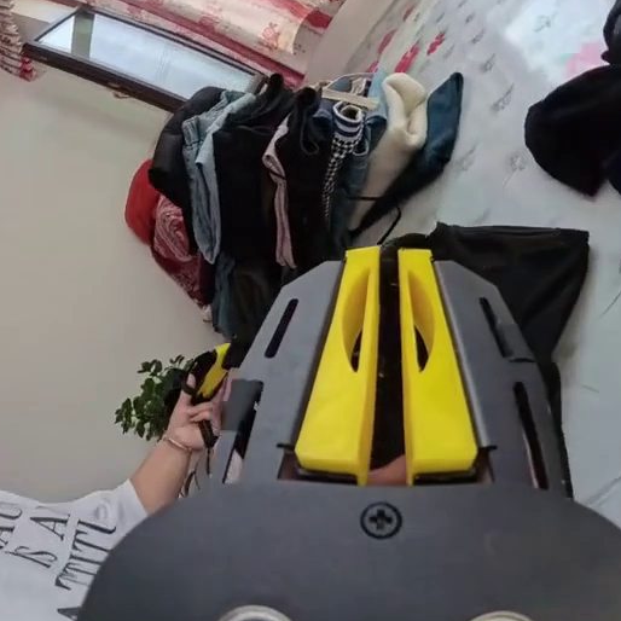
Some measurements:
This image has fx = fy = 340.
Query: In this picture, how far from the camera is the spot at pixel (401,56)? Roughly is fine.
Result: 94 centimetres
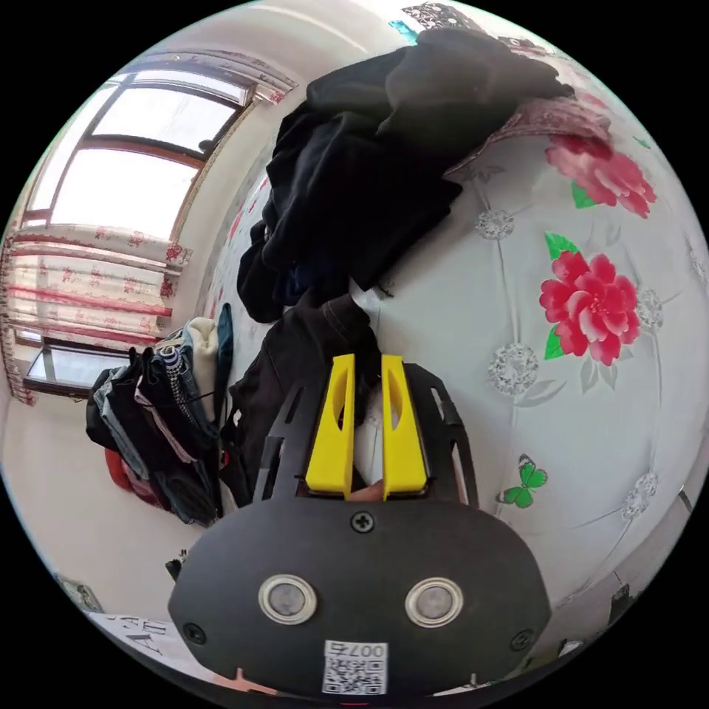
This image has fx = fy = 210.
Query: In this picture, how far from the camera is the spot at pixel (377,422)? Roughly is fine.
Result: 19 centimetres
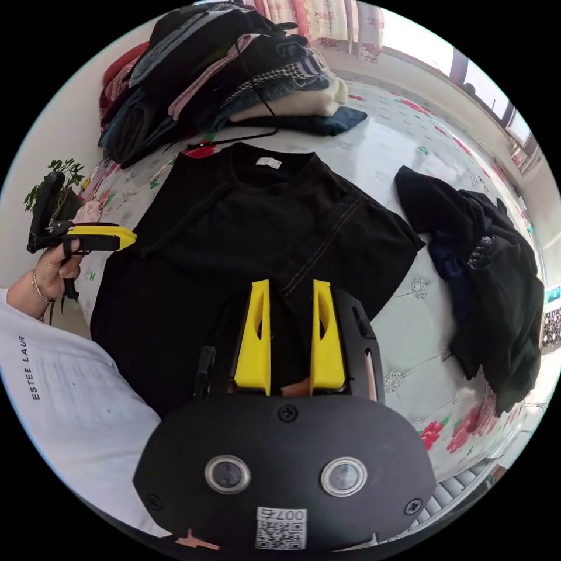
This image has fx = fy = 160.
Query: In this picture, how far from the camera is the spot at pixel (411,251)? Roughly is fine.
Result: 20 centimetres
